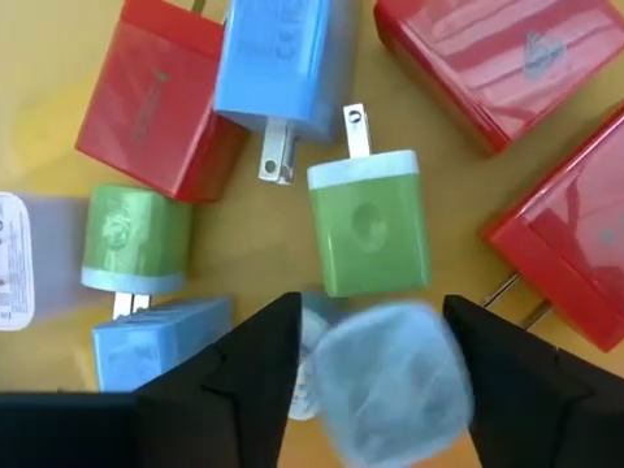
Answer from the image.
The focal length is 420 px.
* **the yellow tray at (5, 52) height off gripper centerline, wrist view:** up by 2.7 in
* **fingertip centering move for the red block at (152, 131):** left by 2.6 in, up by 1.6 in
* **left/right shift for the yellow tray at (5, 52):** left by 5.7 in
